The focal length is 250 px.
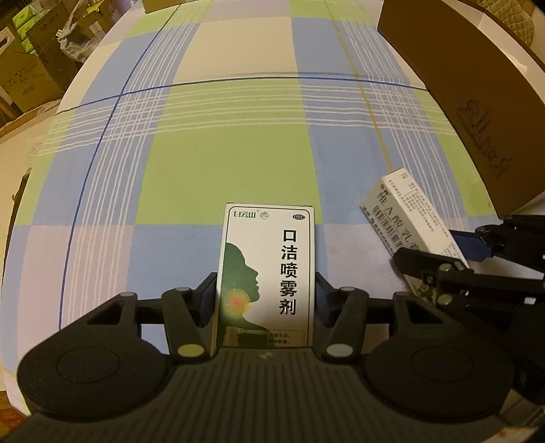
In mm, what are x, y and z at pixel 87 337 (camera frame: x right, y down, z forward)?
(-53, 35, 55)

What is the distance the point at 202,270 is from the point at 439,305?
14.8 centimetres

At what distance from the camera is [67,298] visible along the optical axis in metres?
0.163

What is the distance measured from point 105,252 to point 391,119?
0.971 ft

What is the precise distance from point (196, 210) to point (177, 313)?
0.393 ft

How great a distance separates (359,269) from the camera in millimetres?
170

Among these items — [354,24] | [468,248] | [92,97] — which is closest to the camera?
[468,248]

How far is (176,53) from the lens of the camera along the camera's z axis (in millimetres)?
279

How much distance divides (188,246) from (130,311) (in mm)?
105

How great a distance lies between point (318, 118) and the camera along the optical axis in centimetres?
22.5

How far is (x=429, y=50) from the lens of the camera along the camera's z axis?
0.215 metres

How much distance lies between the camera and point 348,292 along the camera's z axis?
0.101 metres

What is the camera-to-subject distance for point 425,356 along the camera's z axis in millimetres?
50

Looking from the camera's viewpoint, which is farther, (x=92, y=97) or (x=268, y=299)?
(x=92, y=97)

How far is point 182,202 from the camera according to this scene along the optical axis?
0.638 feet

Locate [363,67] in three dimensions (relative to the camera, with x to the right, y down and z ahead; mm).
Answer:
(120, -184, 259)

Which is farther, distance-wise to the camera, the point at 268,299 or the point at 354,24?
the point at 354,24
